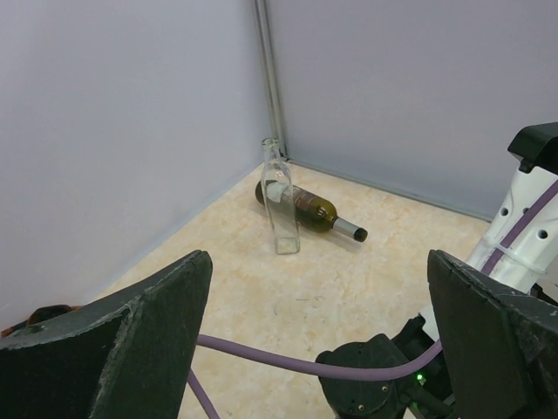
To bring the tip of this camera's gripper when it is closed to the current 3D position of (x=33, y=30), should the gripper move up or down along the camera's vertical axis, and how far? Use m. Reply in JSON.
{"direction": "up", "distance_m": 0.288}

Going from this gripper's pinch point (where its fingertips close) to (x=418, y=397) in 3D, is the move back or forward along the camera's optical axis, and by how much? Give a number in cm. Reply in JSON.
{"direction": "forward", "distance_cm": 15.9}

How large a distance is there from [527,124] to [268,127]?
0.66 meters

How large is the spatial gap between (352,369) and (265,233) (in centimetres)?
60.7

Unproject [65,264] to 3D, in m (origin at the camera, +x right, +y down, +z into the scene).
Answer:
(-0.395, 0.103, 0.742)

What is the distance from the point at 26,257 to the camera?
2.247 ft

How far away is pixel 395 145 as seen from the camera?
0.91 meters

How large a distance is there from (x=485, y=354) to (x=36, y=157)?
2.379 feet

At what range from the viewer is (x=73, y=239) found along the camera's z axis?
29.12 inches

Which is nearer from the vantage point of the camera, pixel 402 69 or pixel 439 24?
pixel 439 24

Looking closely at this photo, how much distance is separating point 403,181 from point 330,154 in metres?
0.22

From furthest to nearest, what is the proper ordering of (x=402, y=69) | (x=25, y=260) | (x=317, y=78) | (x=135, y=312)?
(x=317, y=78), (x=402, y=69), (x=25, y=260), (x=135, y=312)

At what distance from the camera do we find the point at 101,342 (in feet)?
0.26

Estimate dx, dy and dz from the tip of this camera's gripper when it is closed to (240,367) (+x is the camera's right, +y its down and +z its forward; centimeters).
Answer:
(-7.8, 24.0, 47.6)

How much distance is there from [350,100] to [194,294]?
865 mm

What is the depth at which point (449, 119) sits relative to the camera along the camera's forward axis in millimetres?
788

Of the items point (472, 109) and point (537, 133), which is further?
point (472, 109)

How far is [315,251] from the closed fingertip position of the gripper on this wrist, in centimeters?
65.7

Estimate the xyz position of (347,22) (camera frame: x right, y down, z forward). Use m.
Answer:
(0.150, -0.408, 0.807)

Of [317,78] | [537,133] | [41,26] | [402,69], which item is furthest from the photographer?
[317,78]

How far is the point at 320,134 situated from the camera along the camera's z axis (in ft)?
3.43

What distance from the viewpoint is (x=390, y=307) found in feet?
2.18

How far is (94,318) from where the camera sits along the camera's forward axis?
3.35 inches

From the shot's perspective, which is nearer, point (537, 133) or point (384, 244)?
point (537, 133)

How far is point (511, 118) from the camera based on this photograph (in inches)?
27.79

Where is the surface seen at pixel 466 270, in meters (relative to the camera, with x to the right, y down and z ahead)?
(0.058, 0.019, 0.111)

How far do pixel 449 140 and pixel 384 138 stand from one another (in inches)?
6.31
